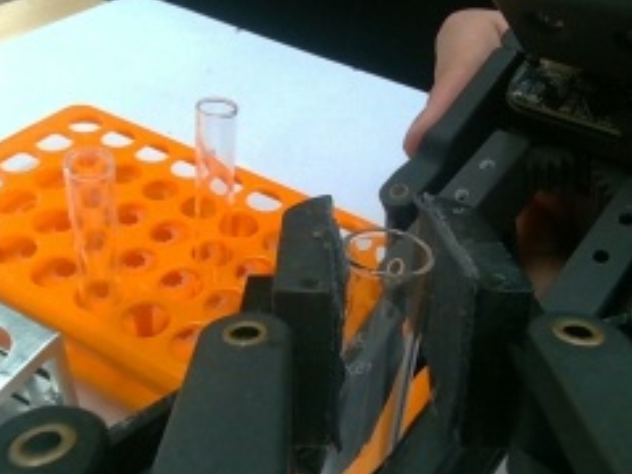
Out of pixel column 206, row 211 and pixel column 554, row 448, the one further from the camera is pixel column 206, row 211.
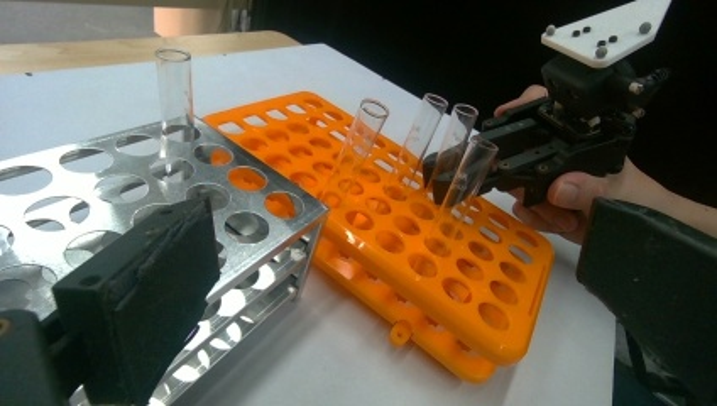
Out of pixel column 432, row 213 and pixel column 689, row 308, the one further from the camera is pixel column 432, row 213.
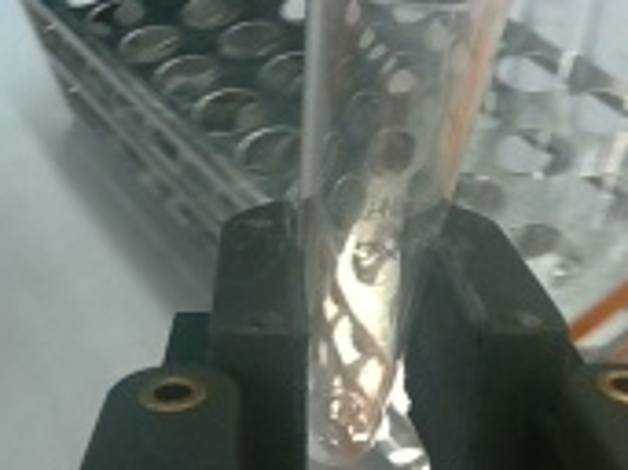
Out of pixel column 178, row 258 and pixel column 244, row 402, the one further from the camera is pixel column 178, row 258.
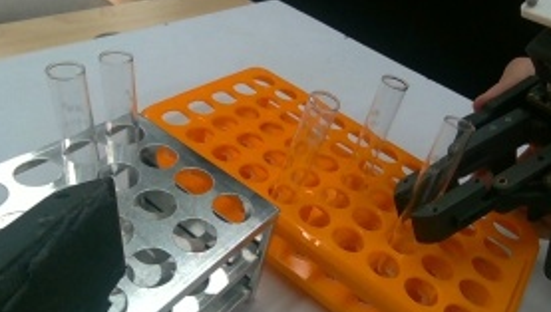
Out of pixel column 368, row 8 and pixel column 12, row 90, the one further from the camera is pixel column 368, row 8.
